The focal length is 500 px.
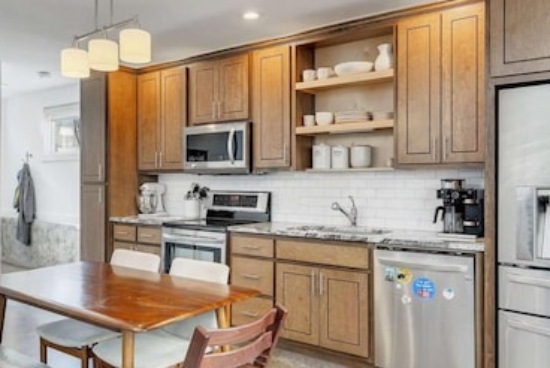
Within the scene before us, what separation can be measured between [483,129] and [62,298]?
2.52m

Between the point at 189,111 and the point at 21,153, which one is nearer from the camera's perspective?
the point at 189,111

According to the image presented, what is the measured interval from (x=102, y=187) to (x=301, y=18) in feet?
8.38

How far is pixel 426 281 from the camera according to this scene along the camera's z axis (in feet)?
9.89

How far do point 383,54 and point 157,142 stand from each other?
2400mm

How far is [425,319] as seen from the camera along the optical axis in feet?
9.96

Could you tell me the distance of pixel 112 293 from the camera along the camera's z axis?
7.21 ft

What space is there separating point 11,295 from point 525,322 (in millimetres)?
2514

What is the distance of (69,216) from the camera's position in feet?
21.1

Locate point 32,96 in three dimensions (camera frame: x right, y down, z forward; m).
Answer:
(-3.43, -1.24, 6.92)

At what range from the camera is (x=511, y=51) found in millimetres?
2679

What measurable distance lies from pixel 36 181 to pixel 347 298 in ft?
17.3

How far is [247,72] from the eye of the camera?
4.23 metres

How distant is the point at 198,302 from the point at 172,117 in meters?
2.98

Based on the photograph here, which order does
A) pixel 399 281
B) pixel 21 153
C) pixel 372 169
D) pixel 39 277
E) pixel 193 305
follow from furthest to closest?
pixel 21 153 > pixel 372 169 > pixel 399 281 > pixel 39 277 > pixel 193 305

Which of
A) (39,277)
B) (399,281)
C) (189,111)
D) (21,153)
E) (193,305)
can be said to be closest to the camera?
(193,305)

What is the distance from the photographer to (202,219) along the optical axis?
476 cm

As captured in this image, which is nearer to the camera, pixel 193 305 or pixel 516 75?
pixel 193 305

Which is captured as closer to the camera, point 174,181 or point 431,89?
point 431,89

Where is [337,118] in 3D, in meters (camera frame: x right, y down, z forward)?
(0.48, -0.50, 3.86)

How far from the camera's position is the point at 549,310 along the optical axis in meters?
2.60

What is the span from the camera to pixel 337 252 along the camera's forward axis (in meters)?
3.39

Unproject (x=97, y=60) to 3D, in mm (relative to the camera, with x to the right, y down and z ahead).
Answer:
(-805, -561, 2227)
